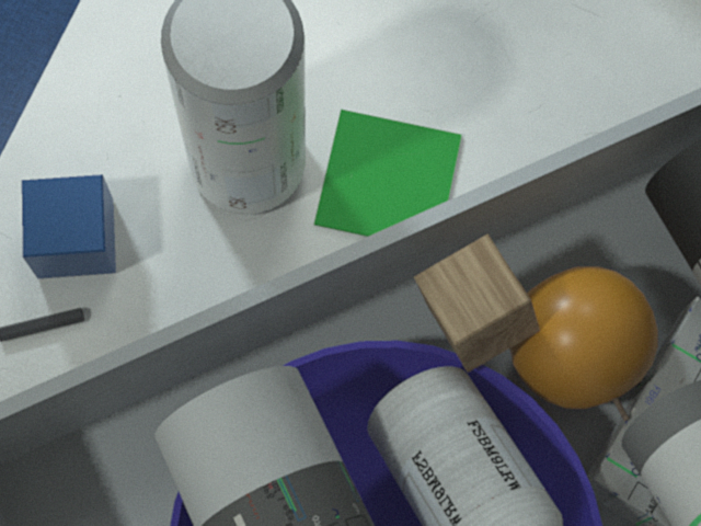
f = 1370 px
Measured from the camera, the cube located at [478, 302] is 53 cm away.
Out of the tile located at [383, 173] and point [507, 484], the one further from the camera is the tile located at [383, 173].
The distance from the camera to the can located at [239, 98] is 49 cm.
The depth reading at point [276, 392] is 50 cm.
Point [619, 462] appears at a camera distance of 56 cm.
